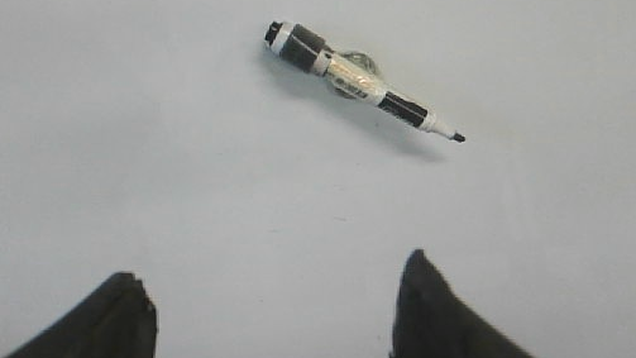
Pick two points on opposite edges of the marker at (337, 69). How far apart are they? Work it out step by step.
Actual size ≈ 13.6 cm
Edge pixels: (269, 29), (460, 141)
Size in pixels = √((460 − 269)² + (141 − 29)²) = 221 px
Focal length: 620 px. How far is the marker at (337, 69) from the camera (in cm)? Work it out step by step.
Distance from the camera = focal length × actual size ÷ size in pixels = 620 × 13.6 ÷ 221 = 38.2 cm
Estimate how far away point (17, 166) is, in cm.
41.8
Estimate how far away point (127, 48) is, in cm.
39.2
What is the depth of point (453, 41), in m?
0.388
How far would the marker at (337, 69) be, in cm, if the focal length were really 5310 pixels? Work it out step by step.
Distance from the camera = focal length × actual size ÷ size in pixels = 5310 × 13.6 ÷ 221 = 326.8 cm
